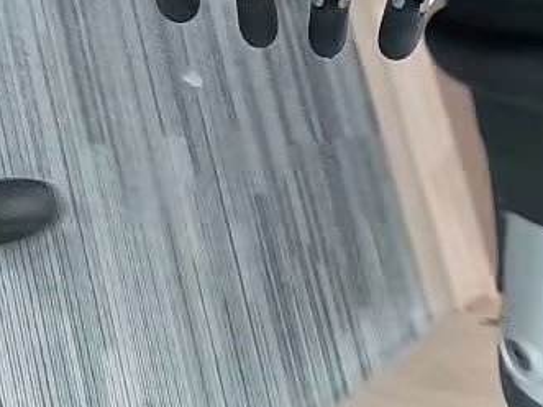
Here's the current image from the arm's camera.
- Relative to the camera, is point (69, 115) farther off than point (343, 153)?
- no
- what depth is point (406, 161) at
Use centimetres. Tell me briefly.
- Somewhere near 87.8 cm.
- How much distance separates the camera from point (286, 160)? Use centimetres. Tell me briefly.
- 82.2 cm or so.
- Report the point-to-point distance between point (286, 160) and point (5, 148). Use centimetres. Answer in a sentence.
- I get 39.5 cm.
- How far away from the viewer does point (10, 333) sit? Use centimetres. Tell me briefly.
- 58.4 cm.
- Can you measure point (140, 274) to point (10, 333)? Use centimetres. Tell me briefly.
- Close to 15.3 cm.
